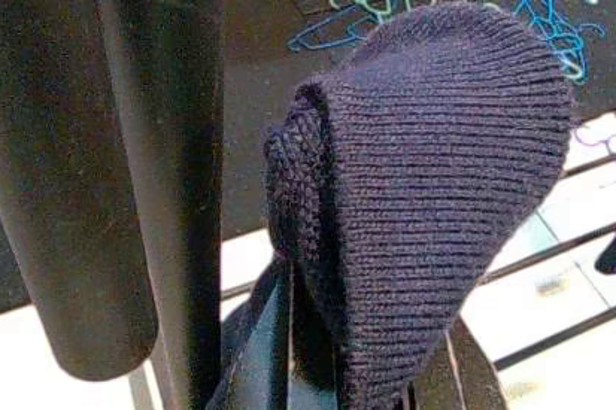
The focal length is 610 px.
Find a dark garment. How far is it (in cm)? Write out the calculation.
Position in the image: (412, 155)
Opposite edges: (268, 181), (467, 289)
Size in pixels = √((467 - 268)² + (289 - 181)²) = 226 px
Real size ≈ 2.7 cm
Depth = focal length × real size / size in pixels = 610 × 2.7 / 226 = 7.3 cm
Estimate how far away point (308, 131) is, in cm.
7.6
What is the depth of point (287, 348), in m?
0.069
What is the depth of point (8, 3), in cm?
6.8
